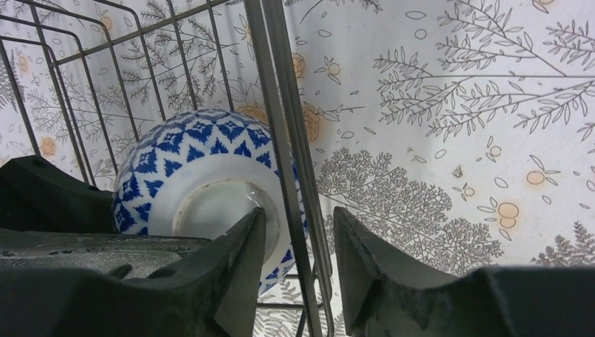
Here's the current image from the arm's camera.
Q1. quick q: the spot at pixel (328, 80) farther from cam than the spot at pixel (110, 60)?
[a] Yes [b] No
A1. [b] No

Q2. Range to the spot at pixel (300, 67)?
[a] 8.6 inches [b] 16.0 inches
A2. [a] 8.6 inches

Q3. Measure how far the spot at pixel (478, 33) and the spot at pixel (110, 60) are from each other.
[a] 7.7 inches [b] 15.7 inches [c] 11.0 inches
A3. [c] 11.0 inches

